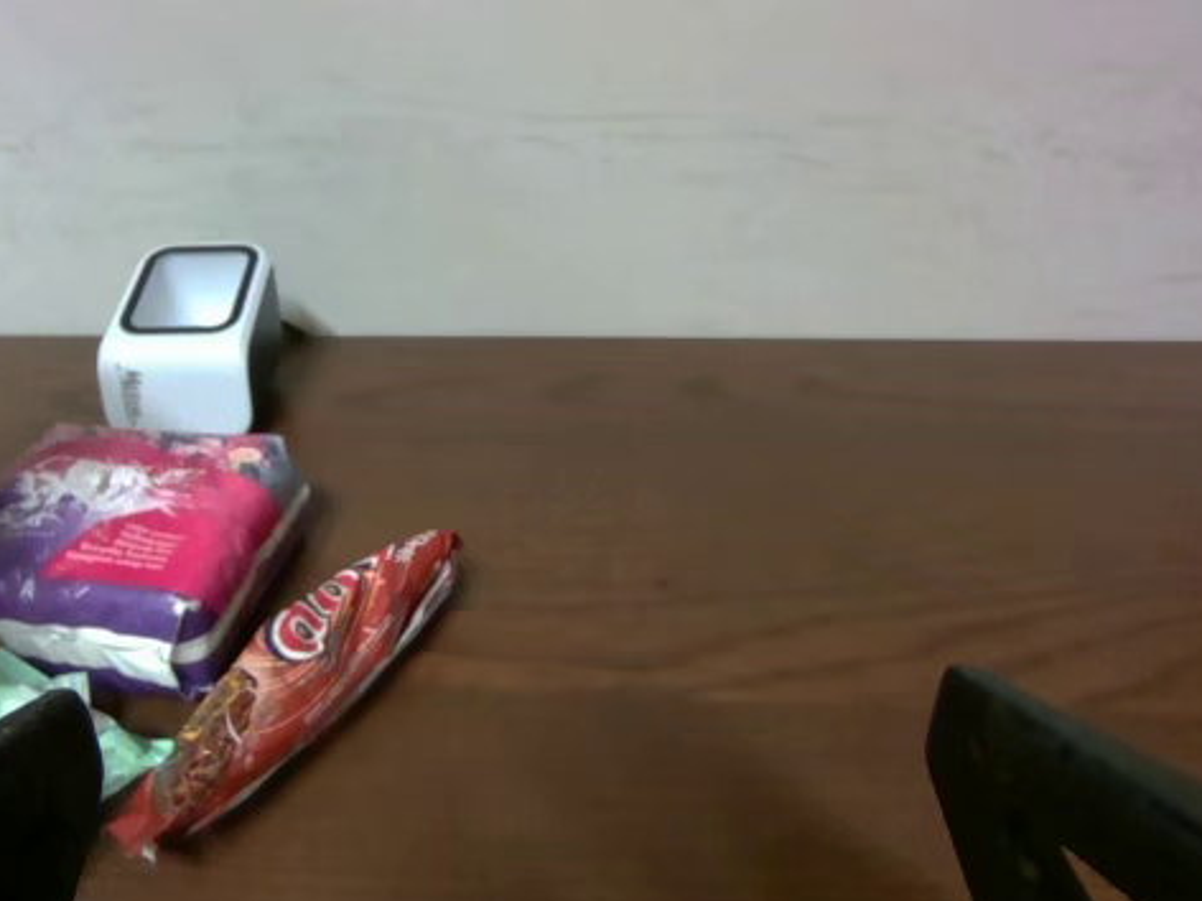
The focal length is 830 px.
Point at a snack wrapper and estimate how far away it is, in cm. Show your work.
Location: (327, 645)
Opposite edges: (126, 851), (434, 533)
Span in pixels = sqrt((434 - 126)^2 + (851 - 533)^2) = 443 px
Actual span ≈ 15.5 cm
Distance from the camera = focal length * actual span / span in pixels = 830 * 15.5 / 443 = 29.0 cm
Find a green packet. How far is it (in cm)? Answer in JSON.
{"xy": [3, 683], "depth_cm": 28.4}
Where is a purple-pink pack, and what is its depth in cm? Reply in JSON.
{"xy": [105, 563], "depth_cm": 30.1}
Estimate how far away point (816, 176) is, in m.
0.538
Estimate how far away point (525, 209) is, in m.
0.564
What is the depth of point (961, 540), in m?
0.391
